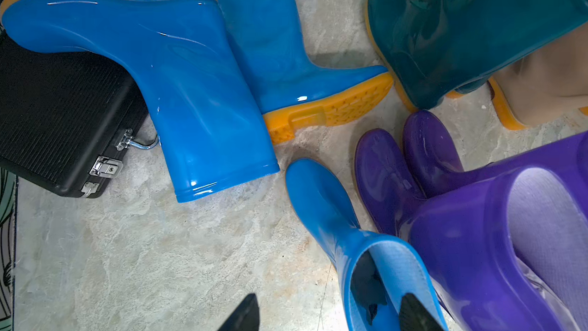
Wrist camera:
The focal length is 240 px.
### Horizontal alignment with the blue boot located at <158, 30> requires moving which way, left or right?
left

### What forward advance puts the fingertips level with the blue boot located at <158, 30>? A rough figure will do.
roughly 29 centimeters

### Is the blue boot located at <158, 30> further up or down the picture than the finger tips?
up

